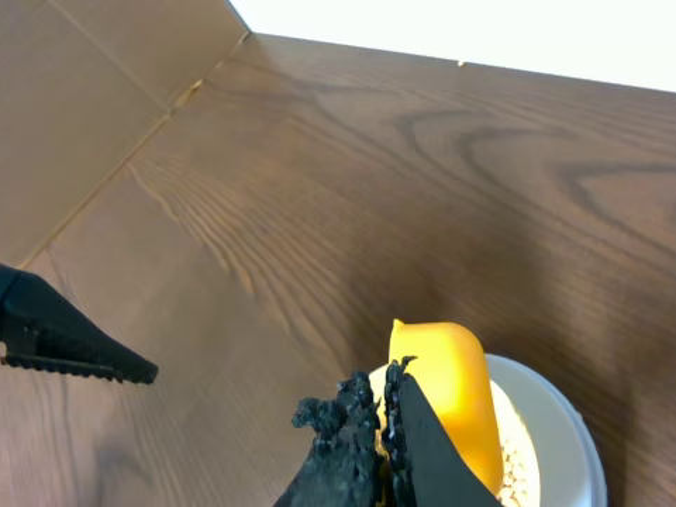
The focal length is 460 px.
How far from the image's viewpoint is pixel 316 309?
1.418ft

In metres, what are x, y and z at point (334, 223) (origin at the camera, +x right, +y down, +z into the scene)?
(-0.003, -0.032, 0.481)

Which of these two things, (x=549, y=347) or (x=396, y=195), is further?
(x=396, y=195)

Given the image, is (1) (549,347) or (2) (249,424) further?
(2) (249,424)

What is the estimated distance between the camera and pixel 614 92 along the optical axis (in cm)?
38.3

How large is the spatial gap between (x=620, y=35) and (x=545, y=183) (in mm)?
129

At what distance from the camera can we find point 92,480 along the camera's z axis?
1.531 ft

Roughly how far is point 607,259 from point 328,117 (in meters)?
0.388

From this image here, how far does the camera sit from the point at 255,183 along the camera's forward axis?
0.597 meters

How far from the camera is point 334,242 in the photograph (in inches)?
18.33

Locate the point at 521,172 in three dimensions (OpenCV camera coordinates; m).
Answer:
(0.162, -0.071, 0.392)

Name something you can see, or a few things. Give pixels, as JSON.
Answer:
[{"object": "scoop", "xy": [448, 387]}]

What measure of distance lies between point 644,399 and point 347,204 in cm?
31.7

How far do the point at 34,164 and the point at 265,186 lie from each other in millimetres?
452

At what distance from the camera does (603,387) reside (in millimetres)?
275

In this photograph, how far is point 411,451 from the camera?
66 mm

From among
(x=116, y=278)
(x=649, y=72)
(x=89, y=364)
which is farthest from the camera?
(x=116, y=278)

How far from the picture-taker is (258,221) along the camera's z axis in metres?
0.549
